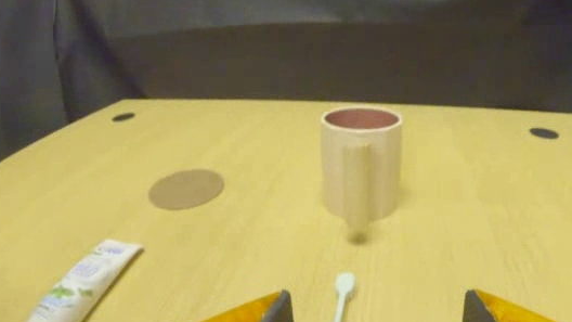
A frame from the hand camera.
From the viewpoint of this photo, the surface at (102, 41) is 0.813 m away.
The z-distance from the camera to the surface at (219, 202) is 0.385 m.
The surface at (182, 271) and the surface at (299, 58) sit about 0.537 m from each other.
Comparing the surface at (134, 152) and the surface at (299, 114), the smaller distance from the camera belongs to the surface at (134, 152).
